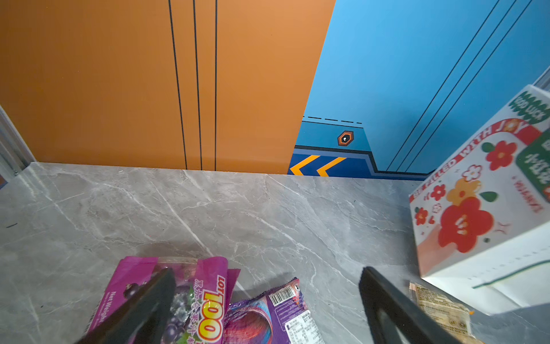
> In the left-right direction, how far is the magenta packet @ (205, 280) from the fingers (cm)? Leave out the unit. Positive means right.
-7.7
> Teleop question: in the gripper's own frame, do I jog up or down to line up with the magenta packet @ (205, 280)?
down
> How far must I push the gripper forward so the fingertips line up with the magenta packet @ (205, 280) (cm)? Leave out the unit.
9.7
